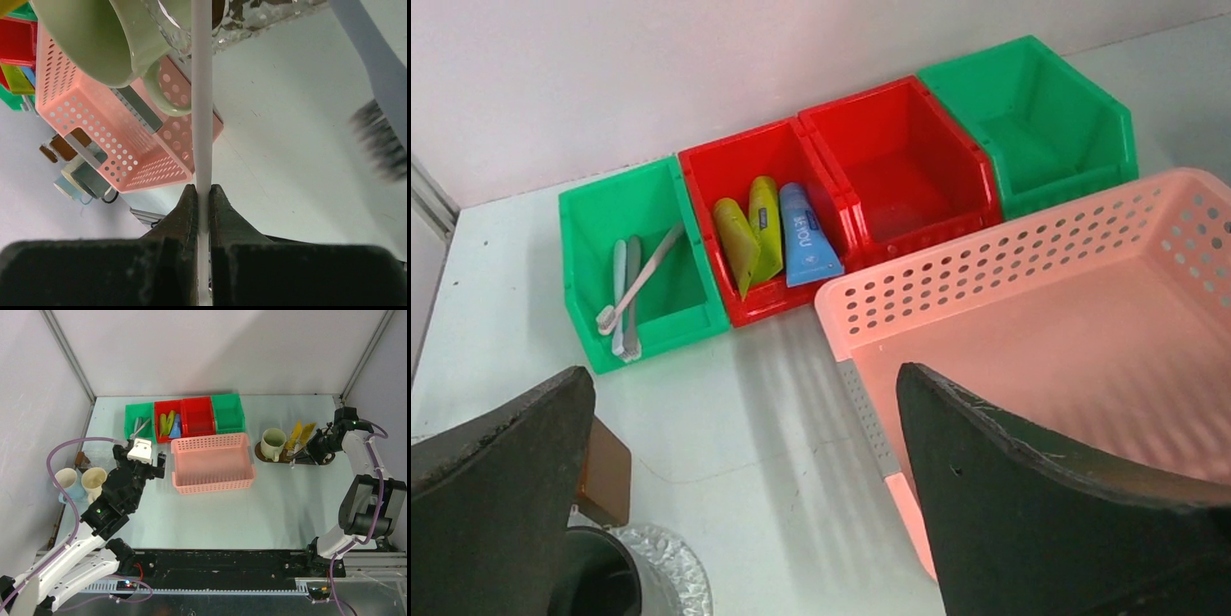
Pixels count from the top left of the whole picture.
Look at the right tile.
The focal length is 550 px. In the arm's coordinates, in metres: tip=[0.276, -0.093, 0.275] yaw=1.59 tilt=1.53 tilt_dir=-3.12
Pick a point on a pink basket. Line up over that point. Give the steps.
Pink basket: pixel (970, 256)
Spot straight below the gripper: (831, 586)
Offset right in the picture: about 0.130 m
Offset up in the picture: about 0.205 m
Picture right, in the arm's axes = (cos(yaw), sin(yaw)) = (cos(1.59), sin(1.59)) = (-0.019, 1.000)
Picture up, in the arm's axes = (-sin(yaw), cos(yaw)) = (-1.000, -0.019)
Move = offset right * picture right + offset up * picture up = 0.130 * (-0.019, 1.000) + 0.205 * (-1.000, -0.019) = (-0.207, 0.126) m
Target = tip + move = (0.276, -0.093) + (-0.207, 0.126) = (0.069, 0.033) m
Length of the move = sqrt((-0.207)^2 + 0.126^2) = 0.242 m
Lined up before the move (within 0.02 m)? 0.242 >= 0.02, so no
